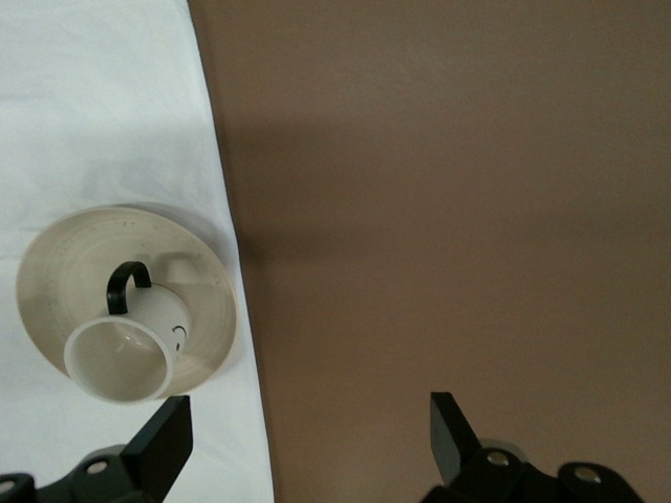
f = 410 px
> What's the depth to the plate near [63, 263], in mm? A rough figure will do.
About 420 mm.
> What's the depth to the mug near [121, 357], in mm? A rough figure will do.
About 444 mm.
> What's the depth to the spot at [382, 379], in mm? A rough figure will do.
About 502 mm.
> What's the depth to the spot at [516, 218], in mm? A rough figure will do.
About 440 mm.
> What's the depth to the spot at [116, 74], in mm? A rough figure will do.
About 370 mm.
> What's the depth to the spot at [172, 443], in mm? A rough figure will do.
About 131 mm.
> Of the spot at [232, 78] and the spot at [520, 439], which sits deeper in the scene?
The spot at [520, 439].
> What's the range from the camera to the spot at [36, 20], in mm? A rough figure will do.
About 353 mm.
